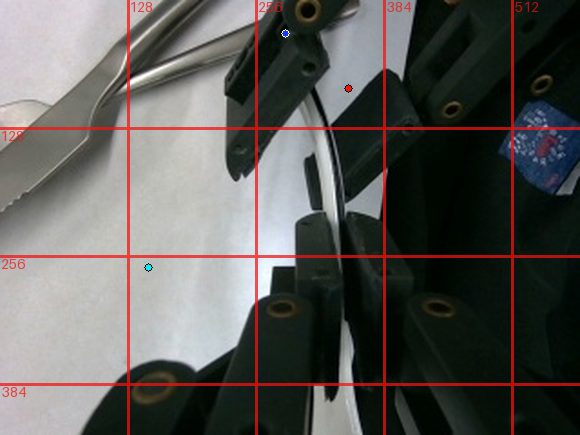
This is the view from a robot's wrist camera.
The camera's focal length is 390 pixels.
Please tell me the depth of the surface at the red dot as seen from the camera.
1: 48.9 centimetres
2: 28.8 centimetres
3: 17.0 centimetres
3
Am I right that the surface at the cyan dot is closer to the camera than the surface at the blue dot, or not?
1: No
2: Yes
1
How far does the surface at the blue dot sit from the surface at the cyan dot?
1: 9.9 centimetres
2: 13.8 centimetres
1
